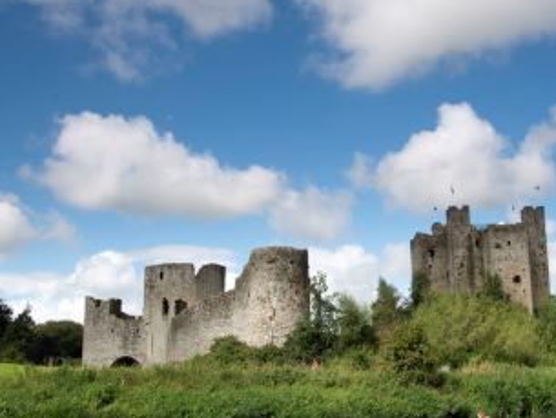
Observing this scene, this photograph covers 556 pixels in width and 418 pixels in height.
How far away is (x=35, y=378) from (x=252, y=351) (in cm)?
1229

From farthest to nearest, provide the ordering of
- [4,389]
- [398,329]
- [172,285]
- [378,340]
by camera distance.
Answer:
[172,285]
[378,340]
[398,329]
[4,389]

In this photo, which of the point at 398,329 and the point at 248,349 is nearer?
the point at 398,329

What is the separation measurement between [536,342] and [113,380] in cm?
2046

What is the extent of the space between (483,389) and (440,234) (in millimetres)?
32091

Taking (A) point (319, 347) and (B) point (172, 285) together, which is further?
(B) point (172, 285)

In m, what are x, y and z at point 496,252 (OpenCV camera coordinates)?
(13.78, 2.79, 55.96)

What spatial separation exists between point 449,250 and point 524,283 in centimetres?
540

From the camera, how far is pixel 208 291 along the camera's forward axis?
46536 mm

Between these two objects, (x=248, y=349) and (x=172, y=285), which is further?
(x=172, y=285)

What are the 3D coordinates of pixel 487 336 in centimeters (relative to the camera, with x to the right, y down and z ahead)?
(883, 539, 3749)

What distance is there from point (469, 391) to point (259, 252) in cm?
1333

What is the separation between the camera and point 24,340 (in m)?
74.6

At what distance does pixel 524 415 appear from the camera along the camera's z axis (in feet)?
89.1

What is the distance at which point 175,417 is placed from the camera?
23.5 metres

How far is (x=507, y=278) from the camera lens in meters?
55.3

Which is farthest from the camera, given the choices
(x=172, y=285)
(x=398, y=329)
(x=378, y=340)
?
(x=172, y=285)

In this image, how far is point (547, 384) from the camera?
28891 millimetres

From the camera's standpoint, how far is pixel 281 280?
38.1m

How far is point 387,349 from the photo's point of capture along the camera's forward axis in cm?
2904

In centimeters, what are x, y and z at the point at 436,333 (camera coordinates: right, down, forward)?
(662, 519, 3733)

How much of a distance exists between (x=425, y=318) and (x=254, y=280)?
770 centimetres

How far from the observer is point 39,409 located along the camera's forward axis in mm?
22783
